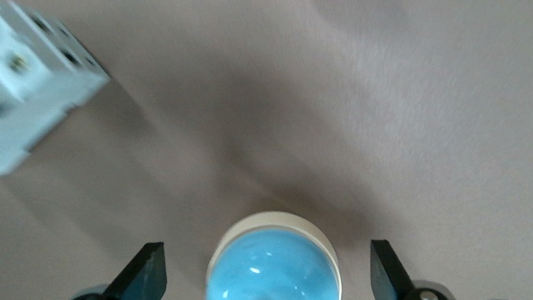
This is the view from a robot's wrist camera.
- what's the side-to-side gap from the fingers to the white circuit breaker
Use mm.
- Left by 76 millimetres
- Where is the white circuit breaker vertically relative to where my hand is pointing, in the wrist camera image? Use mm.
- Up by 80 millimetres
